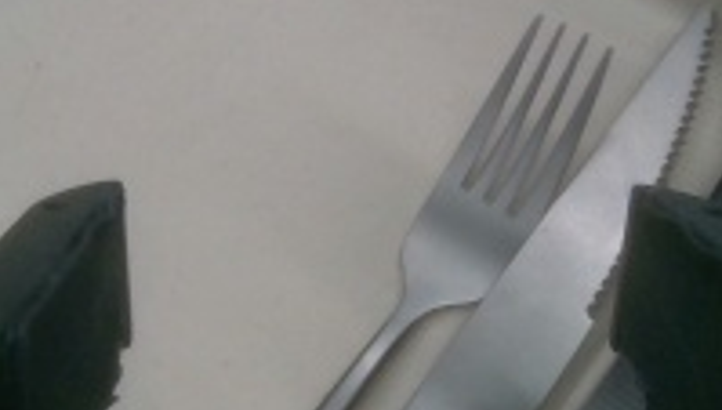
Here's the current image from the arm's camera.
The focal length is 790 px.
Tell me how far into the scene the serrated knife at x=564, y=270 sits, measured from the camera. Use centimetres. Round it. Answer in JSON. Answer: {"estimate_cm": 17}
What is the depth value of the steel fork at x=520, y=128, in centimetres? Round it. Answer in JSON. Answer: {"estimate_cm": 18}
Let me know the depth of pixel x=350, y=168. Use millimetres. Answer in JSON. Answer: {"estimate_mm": 188}
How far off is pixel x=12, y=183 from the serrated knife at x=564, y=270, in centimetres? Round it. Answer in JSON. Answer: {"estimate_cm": 14}
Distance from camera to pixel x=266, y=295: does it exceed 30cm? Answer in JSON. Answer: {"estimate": false}
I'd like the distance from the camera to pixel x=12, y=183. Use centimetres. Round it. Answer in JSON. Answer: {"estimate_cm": 20}
